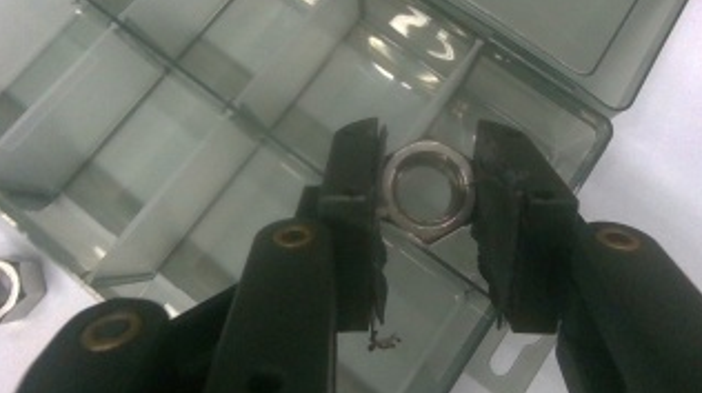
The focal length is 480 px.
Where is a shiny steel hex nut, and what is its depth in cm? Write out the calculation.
Pixel: (1, 291)
Endpoints: (2, 260), (2, 320)
Apparent span = 320 − 260 = 60 px
True span ≈ 2.0 cm
Depth = focal length × true span ÷ apparent span = 480 × 2.0 ÷ 60 = 16.0 cm
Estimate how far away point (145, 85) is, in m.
0.184
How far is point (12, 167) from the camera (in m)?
0.150
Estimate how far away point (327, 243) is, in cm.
6.8
